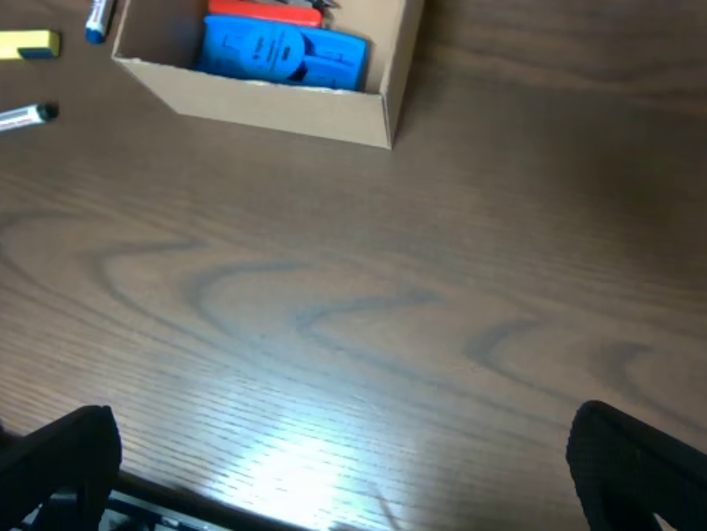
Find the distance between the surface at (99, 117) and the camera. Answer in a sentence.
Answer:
The depth is 42.3 centimeters.
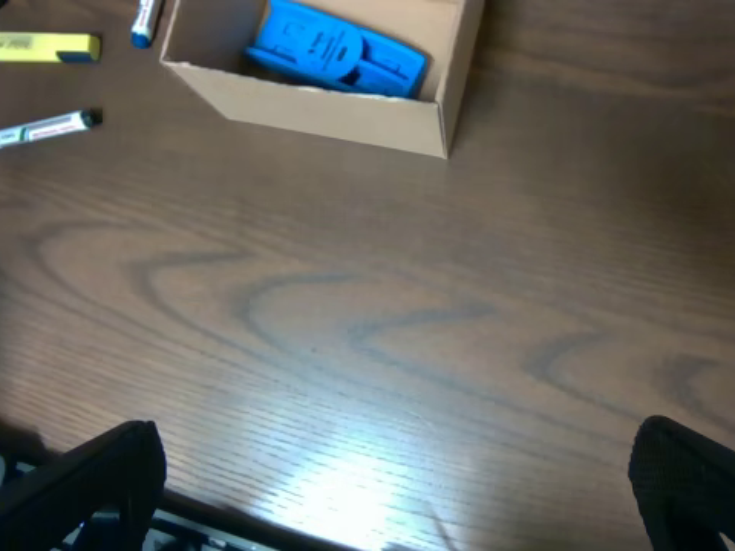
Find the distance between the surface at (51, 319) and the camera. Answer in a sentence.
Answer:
The depth is 44.0 centimeters.
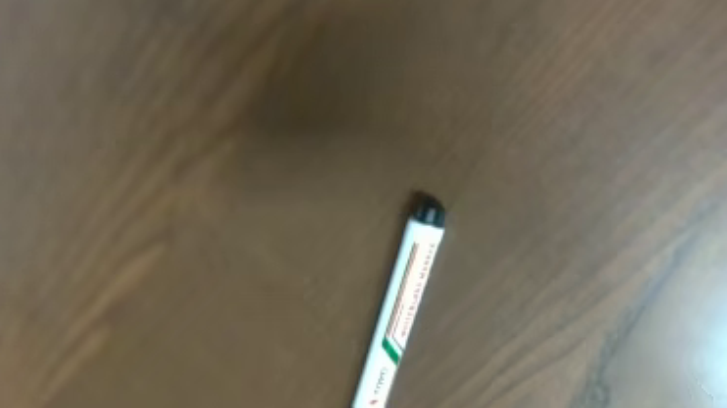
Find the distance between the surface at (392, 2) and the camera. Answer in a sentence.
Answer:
The depth is 28.2 centimeters.
